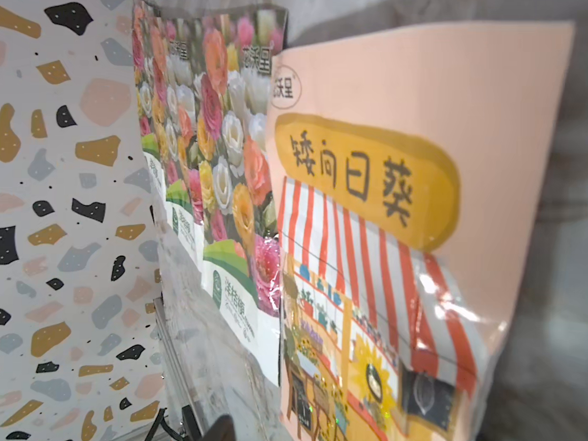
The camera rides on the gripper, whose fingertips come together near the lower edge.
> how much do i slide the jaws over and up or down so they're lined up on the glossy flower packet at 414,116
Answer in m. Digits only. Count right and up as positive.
[0.017, 0.073]
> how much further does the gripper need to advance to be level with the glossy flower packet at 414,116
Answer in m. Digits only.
0.027
